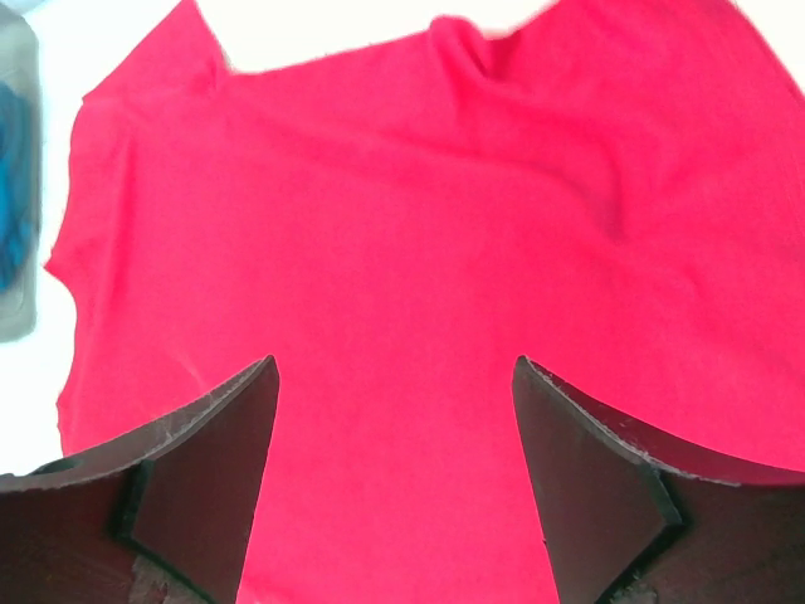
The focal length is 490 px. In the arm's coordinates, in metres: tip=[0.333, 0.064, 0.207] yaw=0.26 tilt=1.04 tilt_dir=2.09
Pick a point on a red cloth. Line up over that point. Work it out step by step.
Red cloth: pixel (432, 206)
Where the gripper would land: (515, 365)
Error right in the picture ≈ -0.055 m
Error up in the picture ≈ 0.114 m
Picture right, in the arm's axes = (cos(yaw), sin(yaw)) = (cos(0.26), sin(0.26)) = (0.966, 0.257)
Picture up, in the arm's axes = (-sin(yaw), cos(yaw)) = (-0.257, 0.966)
Move = error right × picture right + error up × picture up = -0.055 × (0.966, 0.257) + 0.114 × (-0.257, 0.966) = (-0.082, 0.096) m
New position = tip + move = (0.333, 0.064) + (-0.082, 0.096) = (0.251, 0.160) m
Distance to move = √((-0.082)² + 0.096²) = 0.126 m
Lined up to begin with (within 0.02 m)? 0.126 ≥ 0.02, so no
